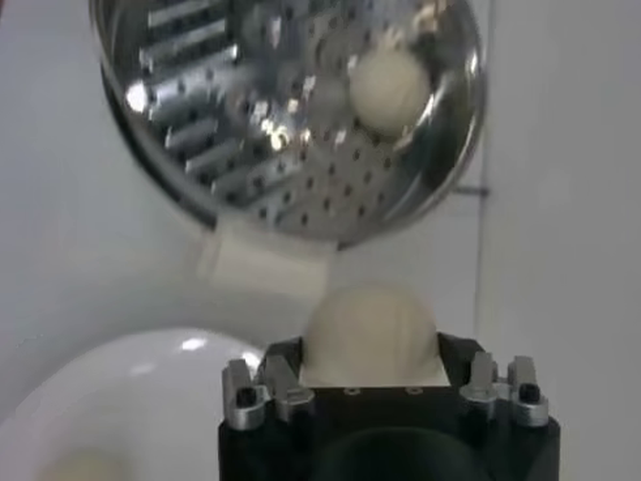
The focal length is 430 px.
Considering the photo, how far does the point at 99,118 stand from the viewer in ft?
1.495

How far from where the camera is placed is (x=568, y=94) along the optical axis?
51.5 centimetres

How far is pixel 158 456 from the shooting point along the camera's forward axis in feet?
1.401

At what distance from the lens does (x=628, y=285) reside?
15.53 inches

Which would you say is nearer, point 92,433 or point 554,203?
point 92,433

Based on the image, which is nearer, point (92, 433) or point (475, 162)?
point (92, 433)

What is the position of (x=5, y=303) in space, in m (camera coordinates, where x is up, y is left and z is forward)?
(-0.058, 0.286, 0.410)

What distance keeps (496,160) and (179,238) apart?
0.444 meters

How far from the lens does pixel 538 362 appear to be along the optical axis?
0.476 meters

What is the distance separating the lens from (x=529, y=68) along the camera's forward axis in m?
0.586

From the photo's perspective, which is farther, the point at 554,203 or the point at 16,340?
the point at 554,203

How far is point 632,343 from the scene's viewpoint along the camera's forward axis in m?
0.380

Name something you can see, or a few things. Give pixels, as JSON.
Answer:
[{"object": "steamer", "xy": [193, 119]}]

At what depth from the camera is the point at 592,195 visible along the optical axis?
45.3 centimetres

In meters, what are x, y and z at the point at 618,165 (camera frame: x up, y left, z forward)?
(0.080, -0.318, 0.435)

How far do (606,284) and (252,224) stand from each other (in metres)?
0.358

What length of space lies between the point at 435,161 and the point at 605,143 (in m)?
0.246

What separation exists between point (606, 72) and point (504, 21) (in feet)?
0.764
